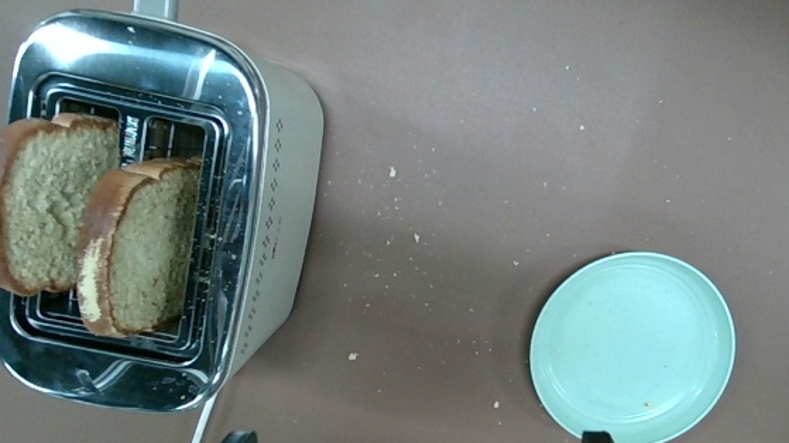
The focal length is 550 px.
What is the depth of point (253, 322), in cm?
39.1
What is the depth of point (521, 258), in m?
0.528
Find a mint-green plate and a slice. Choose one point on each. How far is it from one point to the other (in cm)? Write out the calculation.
Mint-green plate: at (631, 346), depth ~ 53.9 cm
Slice: at (139, 215), depth ~ 30.4 cm
Gap in the image plane ~ 37.1 cm
Depth gap = 53.9 - 30.4 = 23.5 cm
Straight-line distance = sqrt(gap in the image plane**2 + depth gap**2) = sqrt(37.1**2 + 23.5**2) = 43.9 cm
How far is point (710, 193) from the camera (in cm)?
52.2
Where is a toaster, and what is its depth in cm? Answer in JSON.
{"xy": [187, 95], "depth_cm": 32.1}
